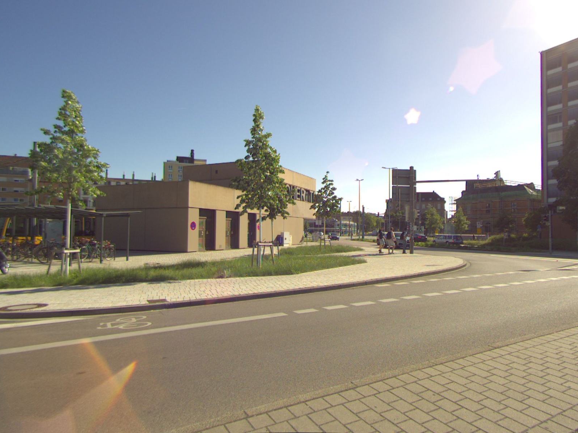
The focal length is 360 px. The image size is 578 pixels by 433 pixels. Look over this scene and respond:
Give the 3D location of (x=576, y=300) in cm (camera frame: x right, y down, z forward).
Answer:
(579, 163, 696)

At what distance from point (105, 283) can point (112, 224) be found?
1831 cm

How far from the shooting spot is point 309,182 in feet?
137

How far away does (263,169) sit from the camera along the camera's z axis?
13.9m

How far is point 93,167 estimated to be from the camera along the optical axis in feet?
40.4

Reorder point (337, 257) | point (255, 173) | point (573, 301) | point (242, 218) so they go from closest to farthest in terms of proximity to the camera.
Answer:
point (573, 301), point (255, 173), point (337, 257), point (242, 218)

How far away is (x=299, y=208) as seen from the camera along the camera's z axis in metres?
39.4

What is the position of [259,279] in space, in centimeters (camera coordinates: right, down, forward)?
(-84, 171, 1016)

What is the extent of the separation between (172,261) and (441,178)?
20100mm

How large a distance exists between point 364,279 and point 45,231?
895 inches

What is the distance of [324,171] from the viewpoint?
26.3m

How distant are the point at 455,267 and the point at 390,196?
13.0 m

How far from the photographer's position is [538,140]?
237ft

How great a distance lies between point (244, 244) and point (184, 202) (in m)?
7.42

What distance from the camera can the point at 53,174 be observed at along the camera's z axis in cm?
1087

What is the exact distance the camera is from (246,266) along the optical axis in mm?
12246

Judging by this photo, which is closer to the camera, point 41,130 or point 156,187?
point 41,130

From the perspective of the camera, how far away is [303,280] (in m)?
9.84

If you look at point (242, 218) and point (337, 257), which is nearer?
point (337, 257)

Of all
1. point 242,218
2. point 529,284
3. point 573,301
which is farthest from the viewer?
point 242,218

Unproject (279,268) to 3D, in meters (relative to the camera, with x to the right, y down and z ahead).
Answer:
(-0.32, 1.74, 12.31)

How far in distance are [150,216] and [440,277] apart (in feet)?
65.9
